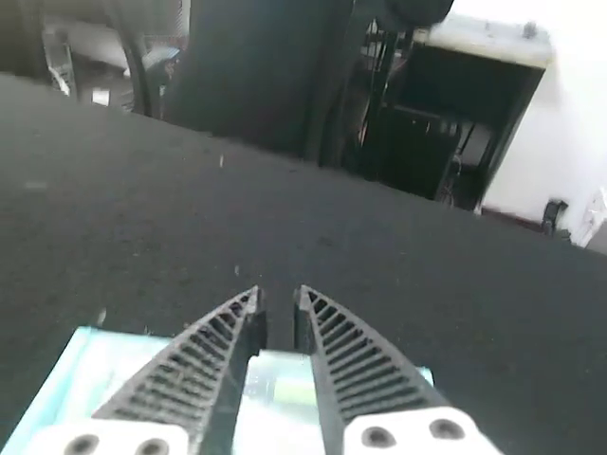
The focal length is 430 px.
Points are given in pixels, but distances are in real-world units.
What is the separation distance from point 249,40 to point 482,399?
57.4 cm

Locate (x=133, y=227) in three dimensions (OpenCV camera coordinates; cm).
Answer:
(-14.3, 0.3, 37.6)

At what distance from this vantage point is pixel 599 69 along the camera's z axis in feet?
4.100

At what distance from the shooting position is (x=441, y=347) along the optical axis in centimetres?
30.4

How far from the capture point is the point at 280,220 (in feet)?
1.314

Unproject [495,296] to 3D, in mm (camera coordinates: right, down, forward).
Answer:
(159, 59, 348)

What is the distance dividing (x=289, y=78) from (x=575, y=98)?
1.084 metres

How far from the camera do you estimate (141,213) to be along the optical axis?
15.39 inches

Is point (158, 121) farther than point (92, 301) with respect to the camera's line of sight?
Yes

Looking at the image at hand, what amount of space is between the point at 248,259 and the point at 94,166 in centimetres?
21.1

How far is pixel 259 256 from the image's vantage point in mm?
359

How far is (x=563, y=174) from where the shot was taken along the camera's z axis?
1.416 metres

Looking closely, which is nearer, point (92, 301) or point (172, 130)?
point (92, 301)

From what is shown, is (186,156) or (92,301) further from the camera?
(186,156)

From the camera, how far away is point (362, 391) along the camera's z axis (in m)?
0.086

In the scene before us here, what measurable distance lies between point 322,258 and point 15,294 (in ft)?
0.754

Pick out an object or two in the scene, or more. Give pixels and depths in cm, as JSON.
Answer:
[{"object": "pouch", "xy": [67, 374], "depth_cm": 26.2}]

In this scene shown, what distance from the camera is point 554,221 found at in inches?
57.30
